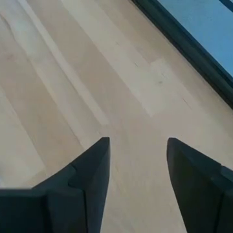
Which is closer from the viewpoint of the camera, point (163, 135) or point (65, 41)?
point (163, 135)

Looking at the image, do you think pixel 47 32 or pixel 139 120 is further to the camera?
pixel 47 32

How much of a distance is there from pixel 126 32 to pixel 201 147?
208mm

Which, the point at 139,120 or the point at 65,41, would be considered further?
the point at 65,41

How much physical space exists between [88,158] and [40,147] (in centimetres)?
19.7

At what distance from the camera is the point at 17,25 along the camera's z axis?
1.081ft

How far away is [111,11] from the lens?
0.353 meters

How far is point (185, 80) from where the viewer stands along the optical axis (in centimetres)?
31.0

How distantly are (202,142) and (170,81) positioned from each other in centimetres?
9.6

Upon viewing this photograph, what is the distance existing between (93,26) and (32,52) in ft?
0.335

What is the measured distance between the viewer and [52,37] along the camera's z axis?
1.066 feet

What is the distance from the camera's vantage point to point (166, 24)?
0.332 metres

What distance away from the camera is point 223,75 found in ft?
0.982

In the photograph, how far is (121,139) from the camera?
268 mm

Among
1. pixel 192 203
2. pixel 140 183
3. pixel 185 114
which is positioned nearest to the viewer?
pixel 192 203

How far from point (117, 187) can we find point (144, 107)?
11.0 cm

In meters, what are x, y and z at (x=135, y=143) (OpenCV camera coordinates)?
(0.024, 0.034, 0.268)

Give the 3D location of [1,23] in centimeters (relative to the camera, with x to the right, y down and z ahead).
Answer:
(-17.8, -14.4, 32.9)

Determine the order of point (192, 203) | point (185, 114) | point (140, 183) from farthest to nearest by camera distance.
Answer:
point (185, 114) → point (140, 183) → point (192, 203)

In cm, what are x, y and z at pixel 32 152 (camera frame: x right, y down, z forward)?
(-10.0, 4.4, 25.4)

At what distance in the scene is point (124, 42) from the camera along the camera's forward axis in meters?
0.330

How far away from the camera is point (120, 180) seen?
0.815 ft

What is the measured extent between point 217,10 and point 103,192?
1892 mm
